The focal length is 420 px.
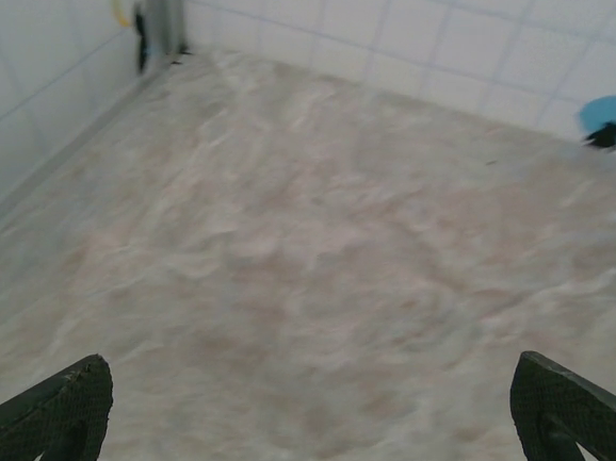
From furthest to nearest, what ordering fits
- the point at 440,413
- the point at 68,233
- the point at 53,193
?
the point at 53,193
the point at 68,233
the point at 440,413

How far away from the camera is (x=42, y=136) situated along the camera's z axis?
0.406 metres

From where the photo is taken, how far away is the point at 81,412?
0.273ft

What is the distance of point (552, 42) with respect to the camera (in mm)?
458

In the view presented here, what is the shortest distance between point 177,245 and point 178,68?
0.269m

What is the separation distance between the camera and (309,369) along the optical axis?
0.268 meters

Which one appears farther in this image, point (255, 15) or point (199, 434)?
point (255, 15)

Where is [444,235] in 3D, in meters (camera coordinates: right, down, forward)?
(0.119, 0.005, 0.365)

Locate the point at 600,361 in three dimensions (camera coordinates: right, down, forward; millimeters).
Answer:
(213, 95, 301)

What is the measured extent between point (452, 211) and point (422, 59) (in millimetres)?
225

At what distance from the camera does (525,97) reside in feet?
1.661

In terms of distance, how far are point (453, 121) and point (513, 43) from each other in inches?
4.13

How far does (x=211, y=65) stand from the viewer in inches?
19.92

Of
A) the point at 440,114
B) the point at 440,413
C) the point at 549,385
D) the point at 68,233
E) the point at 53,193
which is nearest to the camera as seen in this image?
the point at 549,385

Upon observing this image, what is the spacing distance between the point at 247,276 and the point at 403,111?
0.299 metres

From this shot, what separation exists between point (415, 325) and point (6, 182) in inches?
14.97

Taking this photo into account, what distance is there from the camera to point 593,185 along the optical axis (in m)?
0.446

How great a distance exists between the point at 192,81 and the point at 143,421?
0.371 metres

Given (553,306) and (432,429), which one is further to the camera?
(553,306)

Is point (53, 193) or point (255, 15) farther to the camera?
point (255, 15)

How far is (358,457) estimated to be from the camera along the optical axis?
0.237m

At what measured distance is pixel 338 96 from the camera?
0.496m

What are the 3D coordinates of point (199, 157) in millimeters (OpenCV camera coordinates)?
(-101, -69, 391)
